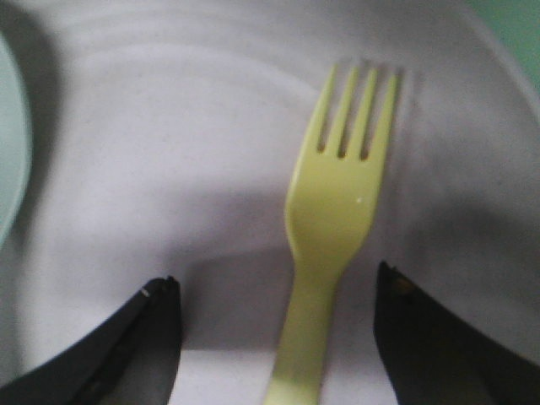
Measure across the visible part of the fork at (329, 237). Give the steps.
Real size ≈ 2.1 cm
Edges: (286, 229), (360, 244)
Size in pixels = √((360 - 286)² + (244 - 229)²) = 76 px
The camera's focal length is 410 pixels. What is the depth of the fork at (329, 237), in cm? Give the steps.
Depth = focal length · real size / size in pixels = 410 · 2.1 / 76 = 11.3 cm
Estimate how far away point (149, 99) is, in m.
0.126
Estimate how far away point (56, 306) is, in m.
0.137
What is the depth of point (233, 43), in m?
0.121
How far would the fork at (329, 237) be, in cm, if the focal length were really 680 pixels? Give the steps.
Depth = focal length · real size / size in pixels = 680 · 2.1 / 76 = 18.8 cm
